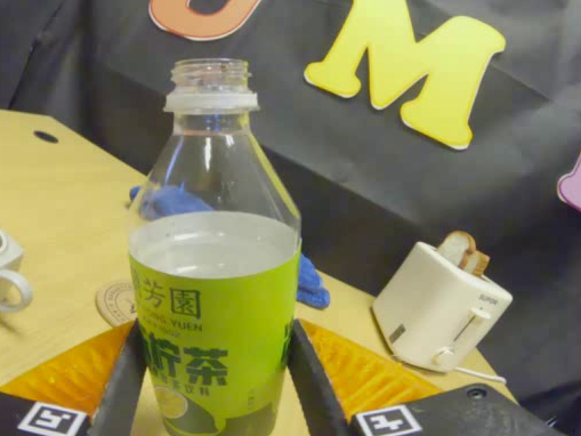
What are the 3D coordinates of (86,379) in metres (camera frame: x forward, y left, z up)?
(0.091, 0.059, -0.060)

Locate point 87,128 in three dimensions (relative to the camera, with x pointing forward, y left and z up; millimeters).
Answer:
(831, 534, 259)

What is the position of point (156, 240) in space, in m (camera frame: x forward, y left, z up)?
(0.107, 0.040, -0.009)

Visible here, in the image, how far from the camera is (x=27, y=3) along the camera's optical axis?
0.697 meters

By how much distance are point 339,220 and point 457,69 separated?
0.416m

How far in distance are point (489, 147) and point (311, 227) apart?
38.9 centimetres

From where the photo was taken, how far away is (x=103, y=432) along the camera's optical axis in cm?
7.0

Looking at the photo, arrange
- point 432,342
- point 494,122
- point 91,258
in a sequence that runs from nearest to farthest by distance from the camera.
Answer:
point 91,258 < point 432,342 < point 494,122

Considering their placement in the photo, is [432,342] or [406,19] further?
[406,19]

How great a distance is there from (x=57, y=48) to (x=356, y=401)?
3.879ft

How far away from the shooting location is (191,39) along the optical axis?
753 millimetres

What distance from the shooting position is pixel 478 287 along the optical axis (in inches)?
16.44

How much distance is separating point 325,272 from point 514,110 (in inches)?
20.54

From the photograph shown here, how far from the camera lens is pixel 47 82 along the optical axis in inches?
32.75

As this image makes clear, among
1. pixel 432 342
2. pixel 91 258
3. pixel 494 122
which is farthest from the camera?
pixel 494 122

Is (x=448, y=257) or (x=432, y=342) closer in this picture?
(x=432, y=342)

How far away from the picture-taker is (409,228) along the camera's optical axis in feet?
2.179

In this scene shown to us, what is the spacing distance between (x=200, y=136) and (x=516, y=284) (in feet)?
2.369

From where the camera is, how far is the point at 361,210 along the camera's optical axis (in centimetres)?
68.2

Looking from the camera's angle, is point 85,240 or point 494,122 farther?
point 494,122

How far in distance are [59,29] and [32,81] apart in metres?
0.208

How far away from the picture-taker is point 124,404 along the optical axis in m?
0.096

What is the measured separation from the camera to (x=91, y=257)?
37.0 centimetres
